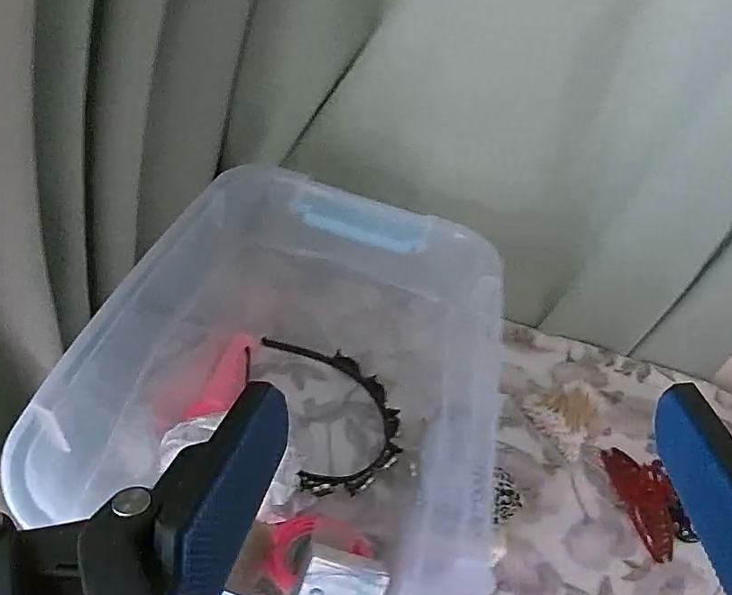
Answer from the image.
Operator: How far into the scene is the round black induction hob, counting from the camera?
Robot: Not found.
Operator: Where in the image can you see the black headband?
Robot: [363, 416]
